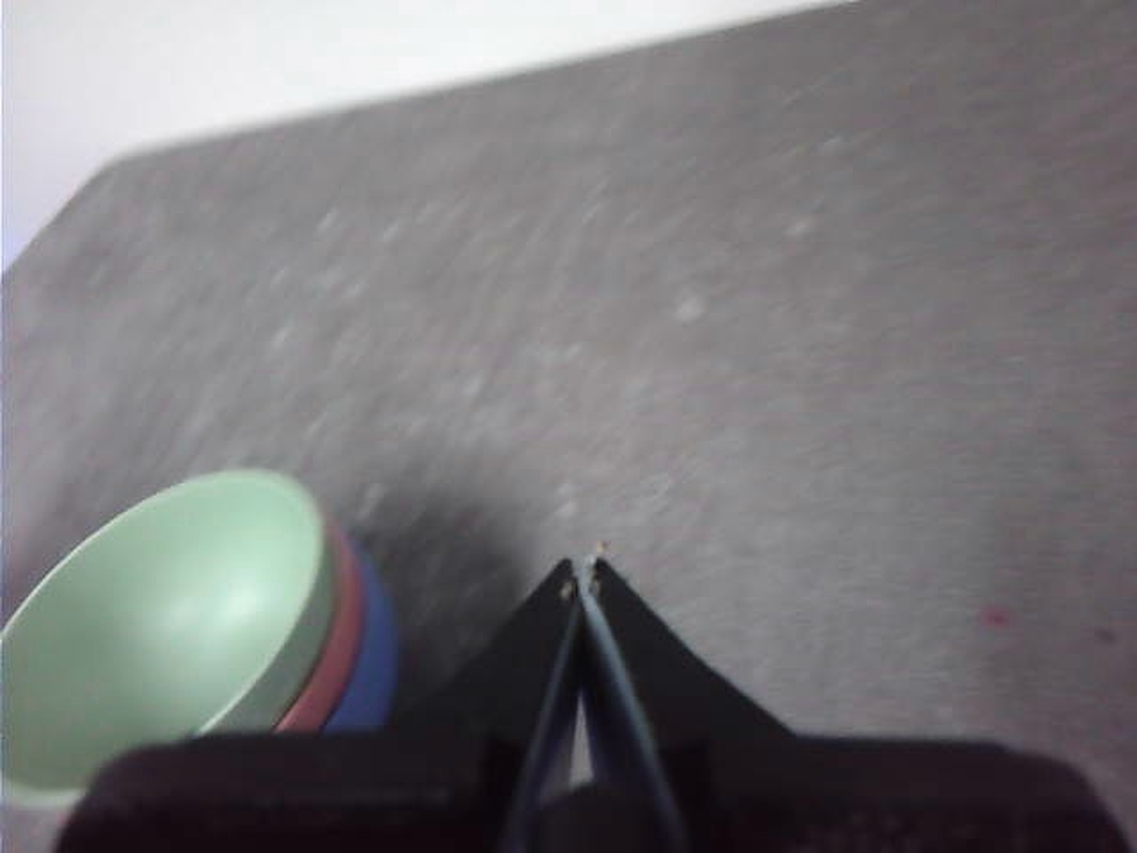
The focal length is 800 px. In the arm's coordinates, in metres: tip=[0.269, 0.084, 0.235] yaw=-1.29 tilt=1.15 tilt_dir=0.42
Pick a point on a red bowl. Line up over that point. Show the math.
Red bowl: at (317, 701)
Spot straight below the gripper: below the picture
Error right in the picture ≈ -0.138 m
Error up in the picture ≈ 0.054 m
Picture right, in the arm's axes = (cos(yaw), sin(yaw)) = (cos(-1.29), sin(-1.29)) = (0.277, -0.961)
Picture up, in the arm's axes = (-sin(yaw), cos(yaw)) = (0.961, 0.277)
Move = error right × picture right + error up × picture up = -0.138 × (0.277, -0.961) + 0.054 × (0.961, 0.277) = (0.014, 0.148) m
Goal = tip + move = (0.269, 0.084) + (0.014, 0.148) = (0.283, 0.232) m
Length of the move = √(0.014² + 0.148²) = 0.149 m
Lined up before moving (within 0.02 m)? 0.149 ≥ 0.02, so no
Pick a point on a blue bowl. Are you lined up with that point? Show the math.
Blue bowl: at (365, 702)
Spot straight below the gripper: below the picture
Error right in the picture ≈ -0.132 m
Error up in the picture ≈ 0.062 m
Picture right, in the arm's axes = (cos(yaw), sin(yaw)) = (cos(-1.29), sin(-1.29)) = (0.277, -0.961)
Picture up, in the arm's axes = (-sin(yaw), cos(yaw)) = (0.961, 0.277)
Move = error right × picture right + error up × picture up = -0.132 × (0.277, -0.961) + 0.062 × (0.961, 0.277) = (0.023, 0.144) m
Goal = tip + move = (0.269, 0.084) + (0.023, 0.144) = (0.292, 0.228) m
Length of the move = √(0.023² + 0.144²) = 0.146 m
Lined up (within 0.02 m)? 0.146 ≥ 0.02, so no
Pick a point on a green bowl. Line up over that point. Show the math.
Green bowl: at (180, 626)
Spot straight below the gripper: below the picture
Error right in the picture ≈ -0.246 m
Error up in the picture ≈ 0.119 m
Picture right, in the arm's axes = (cos(yaw), sin(yaw)) = (cos(-1.29), sin(-1.29)) = (0.277, -0.961)
Picture up, in the arm's axes = (-sin(yaw), cos(yaw)) = (0.961, 0.277)
Move = error right × picture right + error up × picture up = -0.246 × (0.277, -0.961) + 0.119 × (0.961, 0.277) = (0.046, 0.269) m
Goal = tip + move = (0.269, 0.084) + (0.046, 0.269) = (0.315, 0.353) m
Length of the move = √(0.046² + 0.269²) = 0.273 m
Lined up before moving (within 0.02 m)? 0.273 ≥ 0.02, so no
